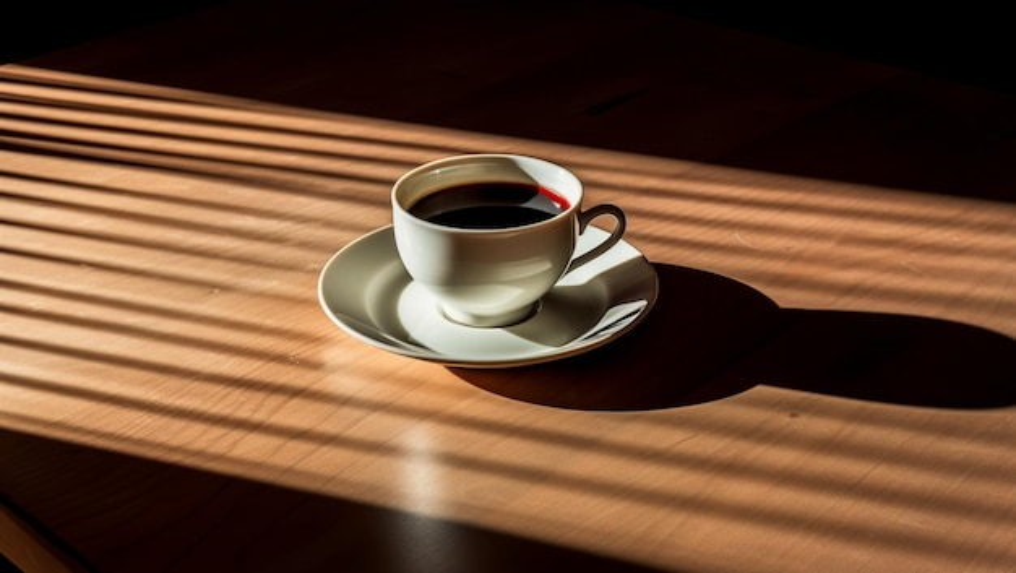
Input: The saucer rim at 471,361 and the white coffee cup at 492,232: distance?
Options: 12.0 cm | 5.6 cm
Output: 5.6 cm
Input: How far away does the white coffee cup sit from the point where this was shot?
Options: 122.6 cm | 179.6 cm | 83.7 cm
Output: 83.7 cm
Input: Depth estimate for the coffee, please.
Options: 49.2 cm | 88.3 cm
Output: 88.3 cm
